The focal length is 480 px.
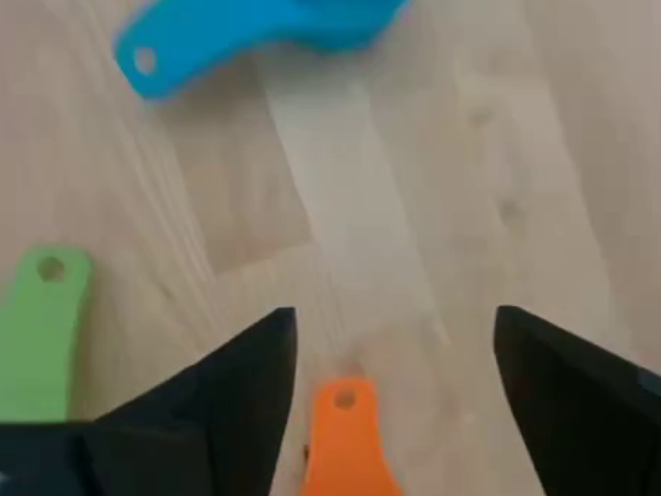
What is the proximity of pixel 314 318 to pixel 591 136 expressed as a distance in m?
0.170

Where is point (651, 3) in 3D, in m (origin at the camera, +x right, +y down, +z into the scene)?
(0.173, -0.132, 0.247)

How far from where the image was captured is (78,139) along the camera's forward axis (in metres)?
0.209

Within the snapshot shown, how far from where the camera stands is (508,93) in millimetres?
235

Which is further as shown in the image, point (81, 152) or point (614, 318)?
point (614, 318)

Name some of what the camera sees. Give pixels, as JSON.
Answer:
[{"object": "orange cup", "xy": [349, 451]}]

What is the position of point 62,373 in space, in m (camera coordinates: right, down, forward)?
(-0.103, 0.048, 0.186)

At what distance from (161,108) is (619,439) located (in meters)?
0.209

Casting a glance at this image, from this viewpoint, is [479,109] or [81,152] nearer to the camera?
[81,152]

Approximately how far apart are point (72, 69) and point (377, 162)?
0.140m

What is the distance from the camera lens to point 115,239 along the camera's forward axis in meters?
0.210

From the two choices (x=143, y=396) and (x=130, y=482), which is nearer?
(x=130, y=482)

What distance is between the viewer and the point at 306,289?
0.219 m

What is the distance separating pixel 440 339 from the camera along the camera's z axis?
0.227 metres

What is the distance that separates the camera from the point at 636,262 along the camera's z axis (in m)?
0.241

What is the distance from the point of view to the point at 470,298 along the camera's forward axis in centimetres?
22.9

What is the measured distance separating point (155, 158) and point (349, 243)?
95 mm

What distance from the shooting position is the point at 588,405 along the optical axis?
0.229 feet
